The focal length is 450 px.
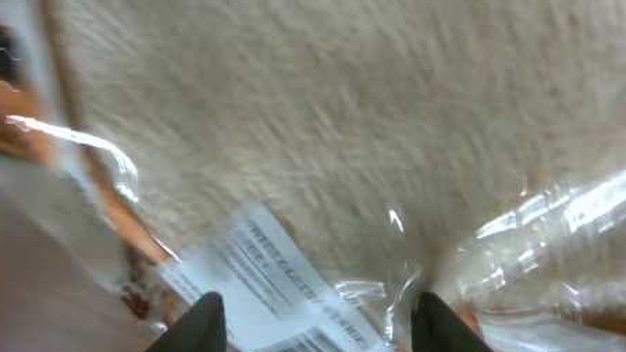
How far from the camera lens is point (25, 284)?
16.9 centimetres

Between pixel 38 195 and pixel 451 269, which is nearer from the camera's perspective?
pixel 451 269

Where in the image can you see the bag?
(399, 84)

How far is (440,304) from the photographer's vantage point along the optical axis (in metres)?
0.086

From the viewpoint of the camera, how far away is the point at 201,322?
8.1cm

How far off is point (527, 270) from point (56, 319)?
168 mm

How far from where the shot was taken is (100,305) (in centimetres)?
16.1

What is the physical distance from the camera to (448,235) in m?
0.109

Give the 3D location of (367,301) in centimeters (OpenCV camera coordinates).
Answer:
(1.4, 3.3, 12.1)

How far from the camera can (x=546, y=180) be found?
9.7cm

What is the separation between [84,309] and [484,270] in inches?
5.50

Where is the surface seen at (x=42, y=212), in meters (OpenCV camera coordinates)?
(-0.086, 0.011, 0.144)

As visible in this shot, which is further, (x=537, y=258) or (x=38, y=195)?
(x=38, y=195)

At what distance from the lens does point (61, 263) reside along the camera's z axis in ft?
0.509

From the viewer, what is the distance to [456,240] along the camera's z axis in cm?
10.9

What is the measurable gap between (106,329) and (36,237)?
0.043 meters

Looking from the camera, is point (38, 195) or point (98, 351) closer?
point (38, 195)

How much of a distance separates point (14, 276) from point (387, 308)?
0.455 ft
